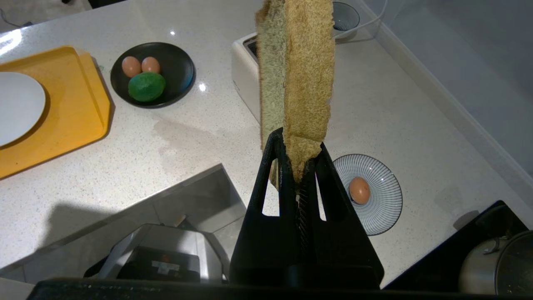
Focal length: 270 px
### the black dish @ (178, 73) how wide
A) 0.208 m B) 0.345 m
A

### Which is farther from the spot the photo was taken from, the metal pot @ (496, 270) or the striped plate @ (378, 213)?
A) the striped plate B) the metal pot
A

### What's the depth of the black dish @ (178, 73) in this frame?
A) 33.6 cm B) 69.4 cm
B

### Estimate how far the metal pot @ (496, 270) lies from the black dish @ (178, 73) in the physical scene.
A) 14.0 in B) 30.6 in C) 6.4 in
B

